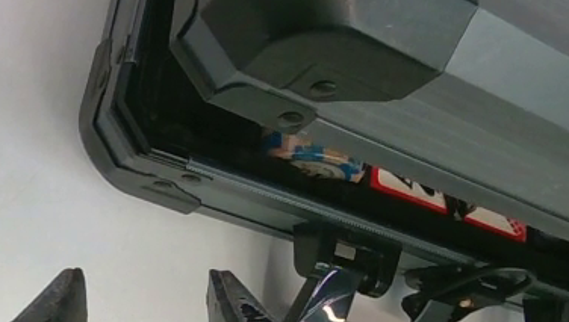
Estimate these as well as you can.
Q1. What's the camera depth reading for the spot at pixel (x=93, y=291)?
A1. 0.219 meters

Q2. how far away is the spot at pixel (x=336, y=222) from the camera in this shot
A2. 0.237 meters

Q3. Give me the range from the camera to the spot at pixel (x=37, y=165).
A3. 0.218 meters

